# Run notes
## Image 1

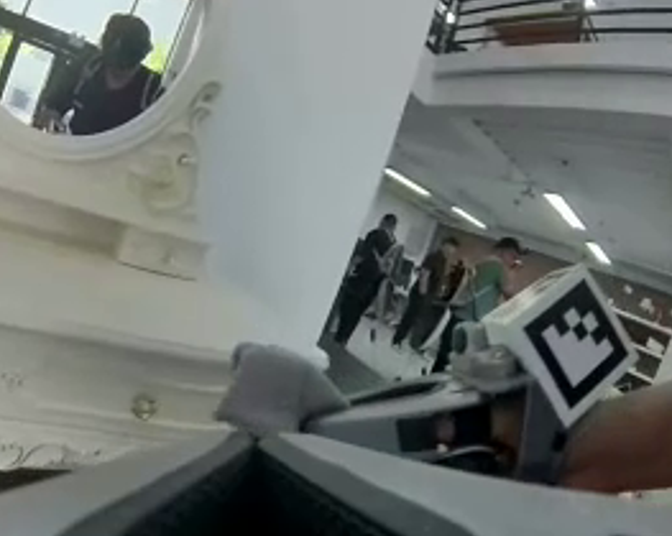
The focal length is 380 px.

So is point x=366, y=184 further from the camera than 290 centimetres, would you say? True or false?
False
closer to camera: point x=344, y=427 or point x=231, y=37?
Point x=344, y=427
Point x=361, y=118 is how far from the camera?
106.5 centimetres
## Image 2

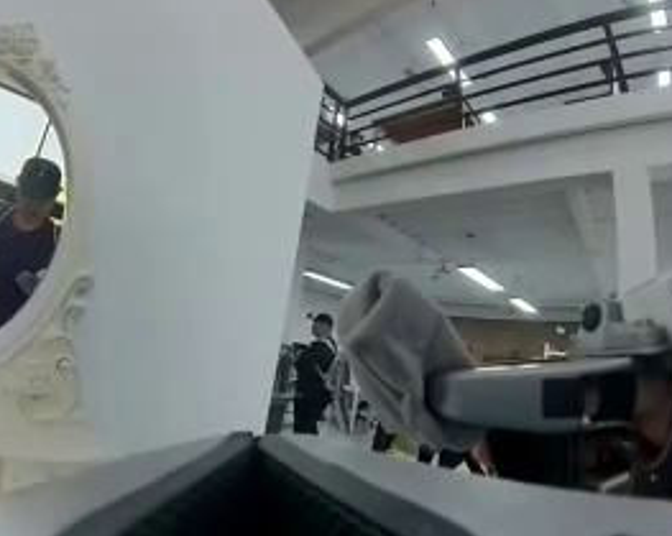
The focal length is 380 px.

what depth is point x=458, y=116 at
325.8 centimetres
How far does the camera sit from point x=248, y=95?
102.3 centimetres
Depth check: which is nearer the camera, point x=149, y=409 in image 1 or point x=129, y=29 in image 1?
Point x=149, y=409 in image 1
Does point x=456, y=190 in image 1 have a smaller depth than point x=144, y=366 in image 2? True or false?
False
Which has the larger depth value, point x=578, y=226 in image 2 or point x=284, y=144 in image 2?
Point x=578, y=226 in image 2
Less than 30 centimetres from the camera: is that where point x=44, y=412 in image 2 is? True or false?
False
